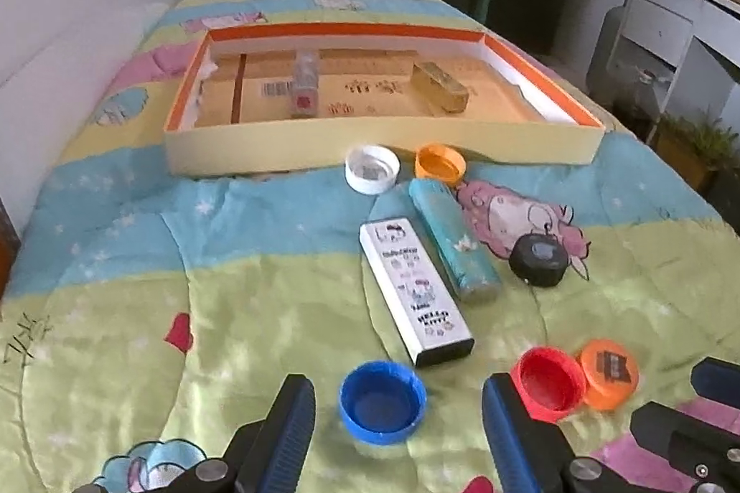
Q: Turn this photo 90° to the right: does the blue cap at (380, 395) end up above or below the orange cap at (607, 366)?
a: above
b: below
A: a
Q: If the orange cap at (607, 366) tows the blue cap at (380, 395) behind it, which way is the pair heading in the image, left or right?
a: left
b: right
A: b
